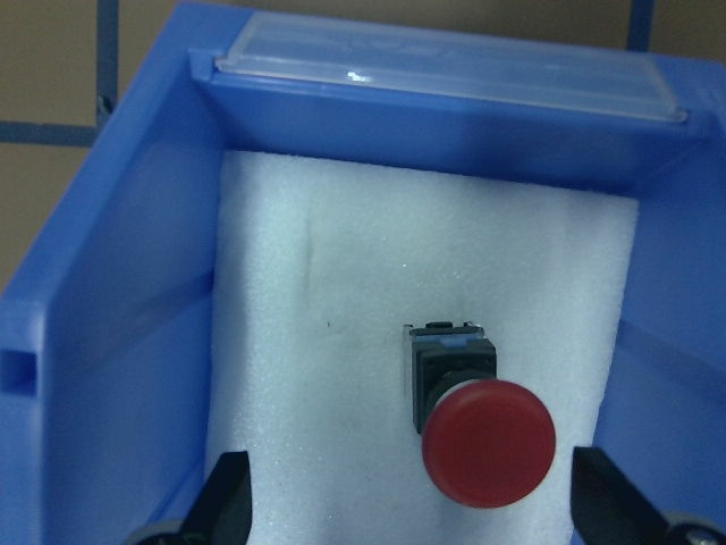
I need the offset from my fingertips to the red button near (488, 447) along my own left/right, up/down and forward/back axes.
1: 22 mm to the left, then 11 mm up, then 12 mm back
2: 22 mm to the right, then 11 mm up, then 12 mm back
2
